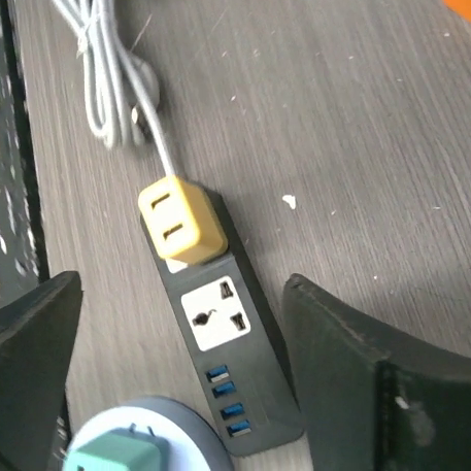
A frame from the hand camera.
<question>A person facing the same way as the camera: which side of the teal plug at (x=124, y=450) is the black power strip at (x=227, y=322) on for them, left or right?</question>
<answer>right</answer>
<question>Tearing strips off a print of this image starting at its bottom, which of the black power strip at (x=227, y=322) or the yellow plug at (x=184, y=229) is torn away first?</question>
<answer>the black power strip</answer>
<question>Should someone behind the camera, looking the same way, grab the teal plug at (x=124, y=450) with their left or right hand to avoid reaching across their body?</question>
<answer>left</answer>
